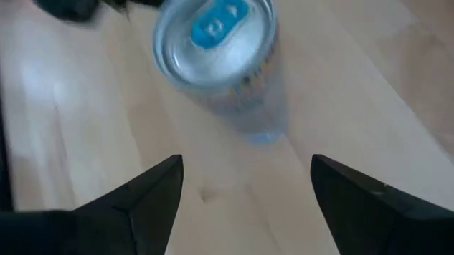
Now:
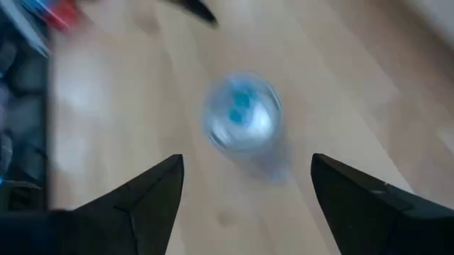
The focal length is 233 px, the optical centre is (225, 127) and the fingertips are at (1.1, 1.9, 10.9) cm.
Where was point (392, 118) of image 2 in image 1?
[403, 52]
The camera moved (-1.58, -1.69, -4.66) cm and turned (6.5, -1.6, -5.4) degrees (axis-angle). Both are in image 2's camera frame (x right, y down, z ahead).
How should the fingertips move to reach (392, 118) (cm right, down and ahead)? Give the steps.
Match in image 1: (403, 52)
Lens distortion: small
Corrected for the turn = (403, 52) rotated by (-6.5, 1.6, 5.4) degrees = (414, 96)
Disparity in x = 414 - 392 = 22 px
Pixels from centre = 414 - 225 = 189 px
Depth = (focal length * move right - pixels from centre * move ahead) / disparity = (233 * (-1.58) - 189 * (-4.66)) / 22 = (-368.14 - (-880.74)) / 22 = 512.6 / 22 = 23.3 cm
Right of the camera: about 16.9 cm
Down from the camera: about -0.9 cm
From the fingertips = (right, down, depth) - fingertips = (16.9, -0.9, 23.3) - (1.1, 1.9, 10.9) = (15.8, -2.8, 12.4) cm
Between the fingers? no
